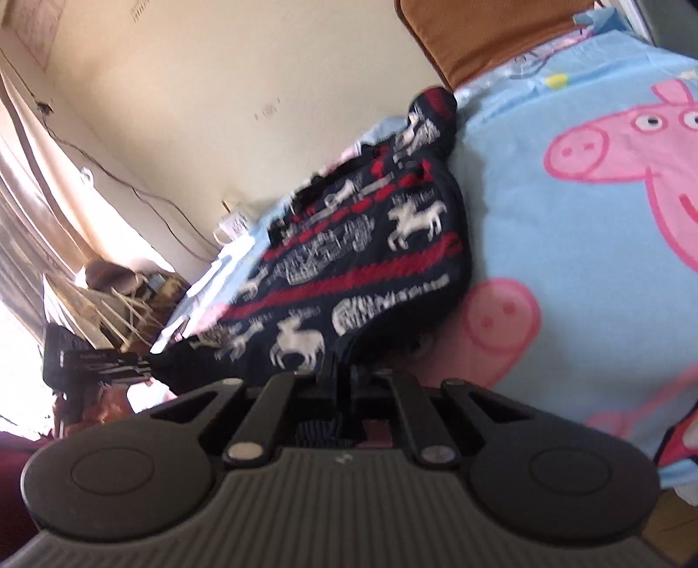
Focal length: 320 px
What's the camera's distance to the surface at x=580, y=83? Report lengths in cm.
21.8 cm
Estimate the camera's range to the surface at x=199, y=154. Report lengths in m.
0.784 m
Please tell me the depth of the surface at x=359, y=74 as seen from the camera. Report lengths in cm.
55.0 cm
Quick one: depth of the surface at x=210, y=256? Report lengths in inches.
41.5 in
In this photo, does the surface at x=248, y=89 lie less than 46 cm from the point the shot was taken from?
nope
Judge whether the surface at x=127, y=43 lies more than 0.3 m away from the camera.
yep
